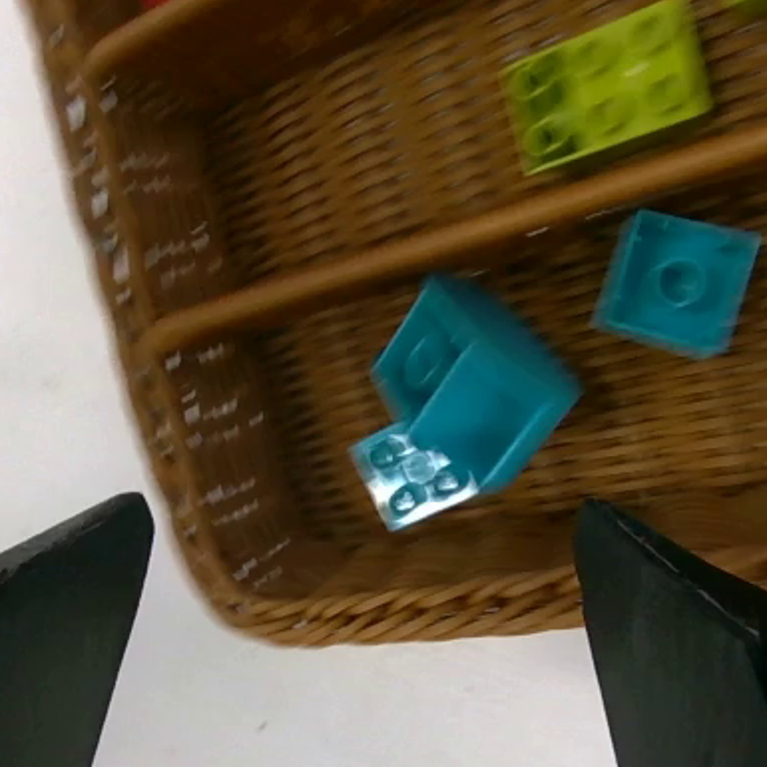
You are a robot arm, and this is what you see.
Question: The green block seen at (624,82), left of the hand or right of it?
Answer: From what I can see, right.

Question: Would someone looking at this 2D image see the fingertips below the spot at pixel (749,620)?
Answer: No.

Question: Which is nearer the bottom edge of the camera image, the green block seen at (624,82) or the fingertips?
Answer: The fingertips are closer to the bottom edge than the green block seen at (624,82).

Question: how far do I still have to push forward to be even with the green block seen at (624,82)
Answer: About 4.9 in.

